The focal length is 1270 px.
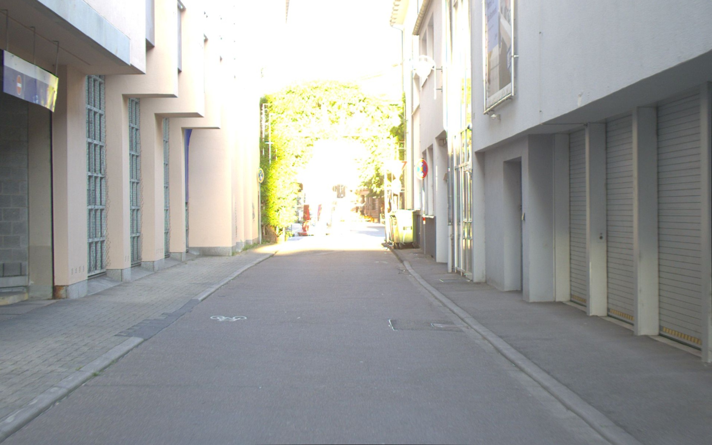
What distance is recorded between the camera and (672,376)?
11.1m

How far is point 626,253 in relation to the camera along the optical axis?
55.4 ft

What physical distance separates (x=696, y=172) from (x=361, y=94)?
1623 inches

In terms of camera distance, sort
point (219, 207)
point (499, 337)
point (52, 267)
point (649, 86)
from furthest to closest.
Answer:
point (219, 207) > point (52, 267) > point (499, 337) > point (649, 86)

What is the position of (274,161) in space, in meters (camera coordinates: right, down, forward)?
(-3.40, -2.42, 54.25)

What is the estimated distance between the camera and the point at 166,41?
2458 centimetres

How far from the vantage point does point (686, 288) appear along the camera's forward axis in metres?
13.9

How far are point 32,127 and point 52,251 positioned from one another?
6.24ft

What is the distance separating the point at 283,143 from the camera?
179 ft

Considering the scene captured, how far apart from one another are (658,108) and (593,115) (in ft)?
4.68

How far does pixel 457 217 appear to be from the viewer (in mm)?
34290

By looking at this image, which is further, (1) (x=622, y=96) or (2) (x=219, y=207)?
(2) (x=219, y=207)

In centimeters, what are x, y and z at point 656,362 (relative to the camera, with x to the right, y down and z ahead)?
(289, 137, 1211)

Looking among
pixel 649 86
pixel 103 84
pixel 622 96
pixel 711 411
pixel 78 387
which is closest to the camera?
pixel 711 411

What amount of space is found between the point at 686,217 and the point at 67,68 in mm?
10028

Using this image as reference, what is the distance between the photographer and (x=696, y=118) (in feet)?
43.0

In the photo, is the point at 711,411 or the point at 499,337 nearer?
the point at 711,411

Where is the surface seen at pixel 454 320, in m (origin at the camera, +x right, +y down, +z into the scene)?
(1.40, 1.41, 17.70)

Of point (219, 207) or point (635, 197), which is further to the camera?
point (219, 207)

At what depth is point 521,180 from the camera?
22.6 meters

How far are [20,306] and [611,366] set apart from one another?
927cm

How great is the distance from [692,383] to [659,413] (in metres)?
1.41

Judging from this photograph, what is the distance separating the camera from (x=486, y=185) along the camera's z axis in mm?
25374
